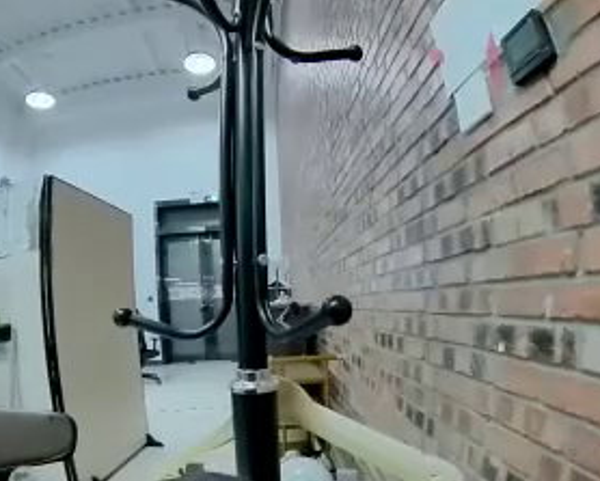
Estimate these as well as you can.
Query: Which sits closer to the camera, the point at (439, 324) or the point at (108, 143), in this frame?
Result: It's the point at (439, 324).
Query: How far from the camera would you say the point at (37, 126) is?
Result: 4.86 metres from the camera.
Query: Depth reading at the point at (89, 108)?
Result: 5.00 metres, roughly.
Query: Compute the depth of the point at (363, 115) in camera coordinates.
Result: The point at (363, 115) sits about 1.20 metres away.
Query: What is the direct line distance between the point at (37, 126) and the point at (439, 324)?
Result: ~6.74 metres
